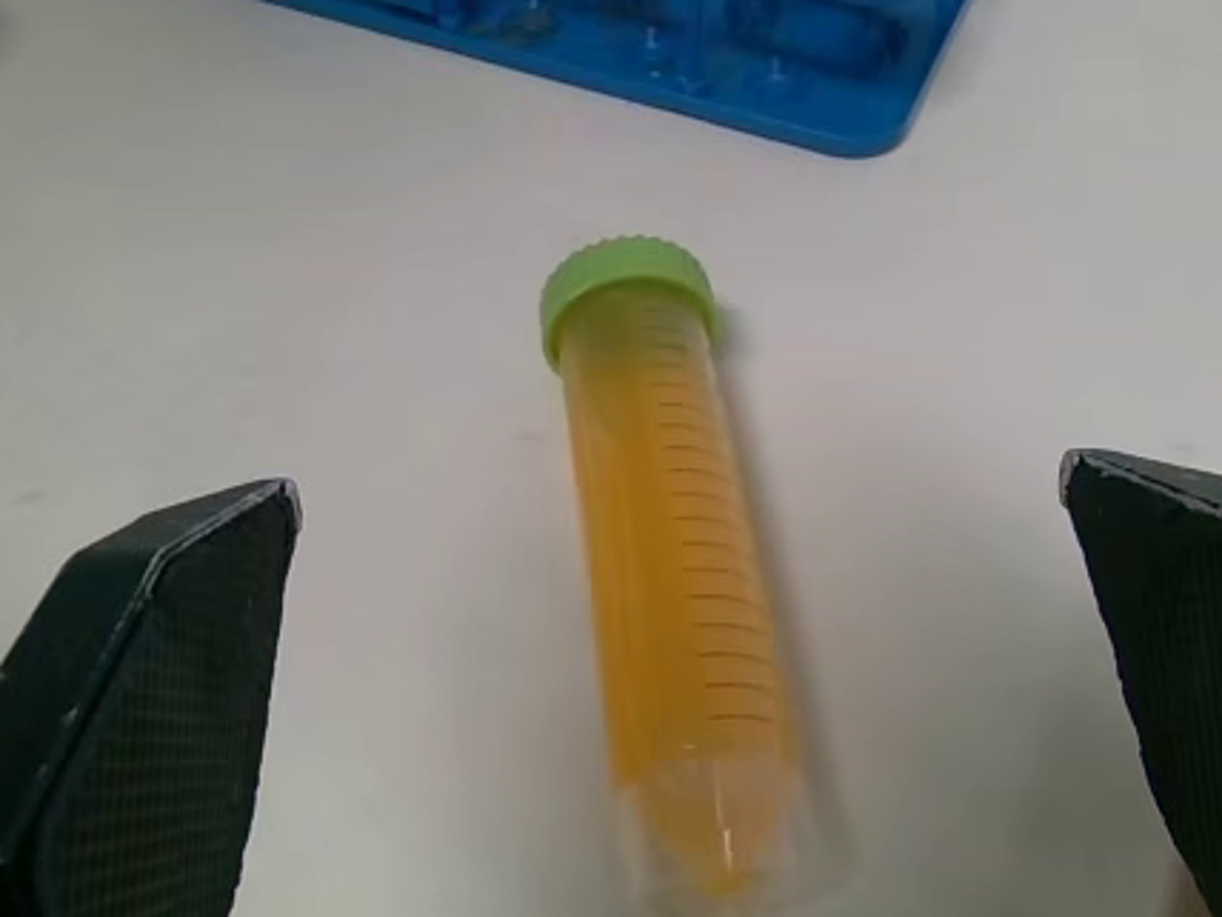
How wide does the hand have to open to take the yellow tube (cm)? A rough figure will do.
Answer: 3 cm.
